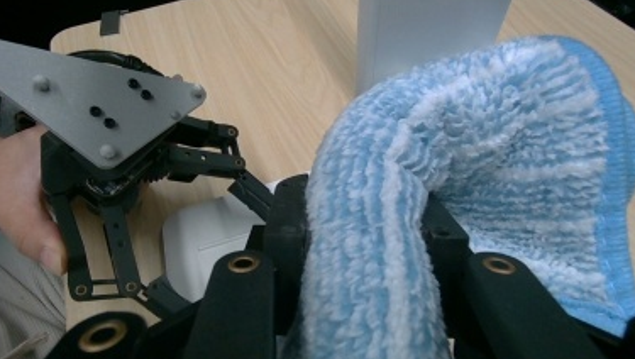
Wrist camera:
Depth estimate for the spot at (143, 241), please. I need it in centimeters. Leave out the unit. 27.4
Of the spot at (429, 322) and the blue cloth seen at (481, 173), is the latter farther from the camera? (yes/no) Yes
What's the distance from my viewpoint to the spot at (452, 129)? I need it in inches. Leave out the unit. 3.6
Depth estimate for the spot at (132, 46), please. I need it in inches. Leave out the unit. 15.9
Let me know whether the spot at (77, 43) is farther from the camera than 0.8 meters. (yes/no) No
